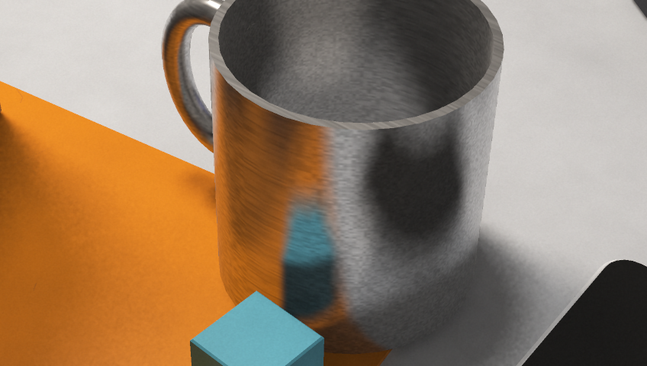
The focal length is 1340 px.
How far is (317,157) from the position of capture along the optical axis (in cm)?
38.3

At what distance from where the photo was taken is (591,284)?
454 millimetres

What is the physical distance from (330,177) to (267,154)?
0.02m

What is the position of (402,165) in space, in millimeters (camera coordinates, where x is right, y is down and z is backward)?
(23, -5, -386)

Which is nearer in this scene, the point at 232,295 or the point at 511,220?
the point at 232,295

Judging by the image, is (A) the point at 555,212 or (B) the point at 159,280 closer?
(B) the point at 159,280

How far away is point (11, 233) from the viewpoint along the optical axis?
1.562 ft

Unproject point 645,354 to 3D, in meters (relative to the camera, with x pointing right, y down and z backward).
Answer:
(0.103, 0.055, -0.431)

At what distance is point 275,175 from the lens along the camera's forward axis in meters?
0.40

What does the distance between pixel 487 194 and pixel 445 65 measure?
70 mm

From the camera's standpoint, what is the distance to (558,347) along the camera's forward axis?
43.3 cm

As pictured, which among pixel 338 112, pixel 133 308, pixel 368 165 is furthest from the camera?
pixel 338 112

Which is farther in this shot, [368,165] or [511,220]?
[511,220]

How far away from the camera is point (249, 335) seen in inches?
15.91

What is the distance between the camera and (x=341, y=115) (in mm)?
482

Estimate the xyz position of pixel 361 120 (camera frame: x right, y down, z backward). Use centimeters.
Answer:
(1.4, -2.3, -48.3)

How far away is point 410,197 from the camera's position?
15.56 inches

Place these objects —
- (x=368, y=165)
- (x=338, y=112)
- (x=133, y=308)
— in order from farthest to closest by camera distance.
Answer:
1. (x=338, y=112)
2. (x=133, y=308)
3. (x=368, y=165)

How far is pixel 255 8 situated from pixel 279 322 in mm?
102

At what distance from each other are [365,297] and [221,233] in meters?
0.06

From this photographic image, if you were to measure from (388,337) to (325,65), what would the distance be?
0.321 feet

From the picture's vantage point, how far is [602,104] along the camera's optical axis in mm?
541

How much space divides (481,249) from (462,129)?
0.320ft
